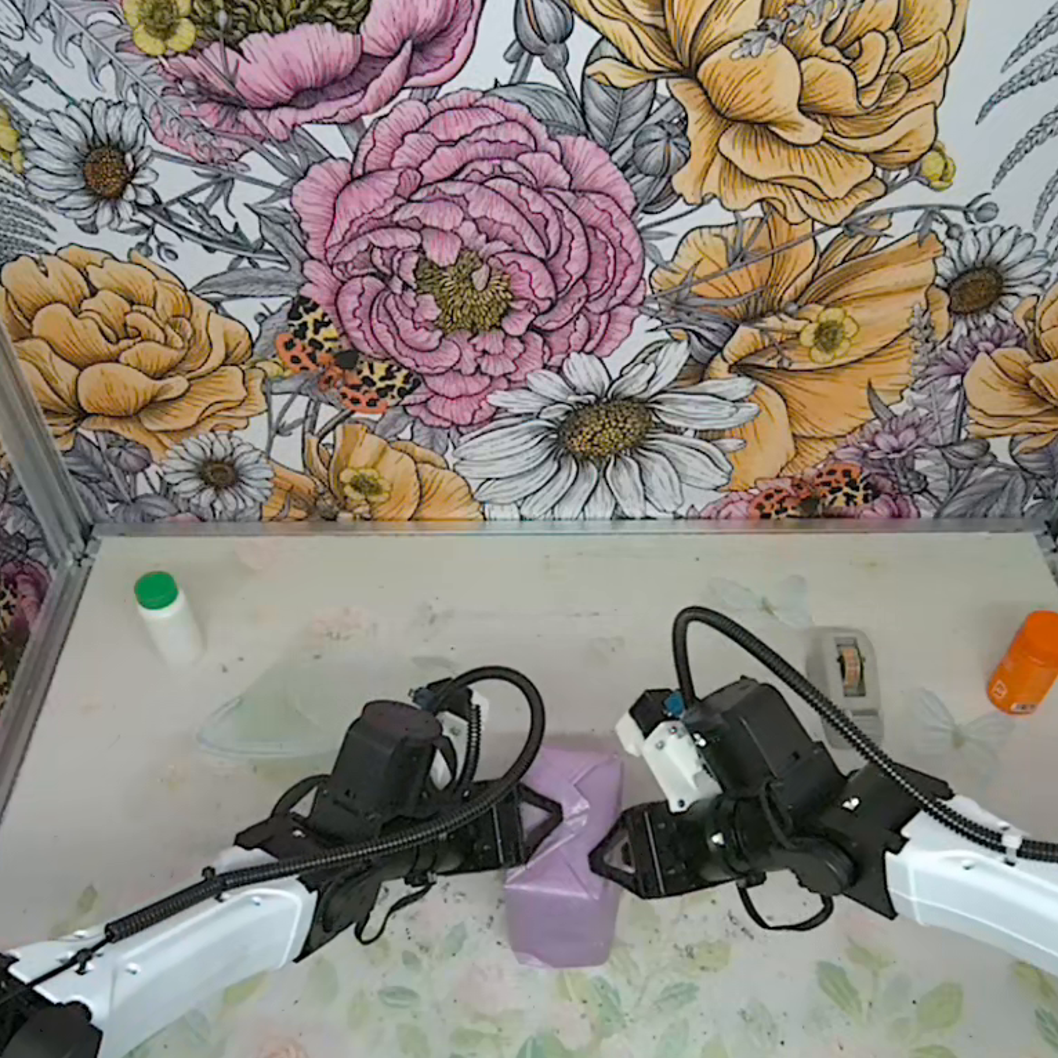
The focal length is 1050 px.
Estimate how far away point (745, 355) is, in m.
1.11
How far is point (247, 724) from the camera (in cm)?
106.9
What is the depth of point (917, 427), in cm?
119.1
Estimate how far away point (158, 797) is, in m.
1.01
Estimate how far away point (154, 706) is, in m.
1.09
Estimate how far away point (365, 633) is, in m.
1.15
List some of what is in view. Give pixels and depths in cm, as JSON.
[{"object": "orange bottle", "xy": [1043, 642], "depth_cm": 101.1}, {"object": "clear glass bowl", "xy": [296, 707], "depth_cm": 108.5}, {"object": "white bottle green cap", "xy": [165, 611], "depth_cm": 105.7}]
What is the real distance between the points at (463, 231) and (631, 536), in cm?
41.8
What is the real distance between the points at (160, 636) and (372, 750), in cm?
49.2
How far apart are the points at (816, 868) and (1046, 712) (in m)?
0.58
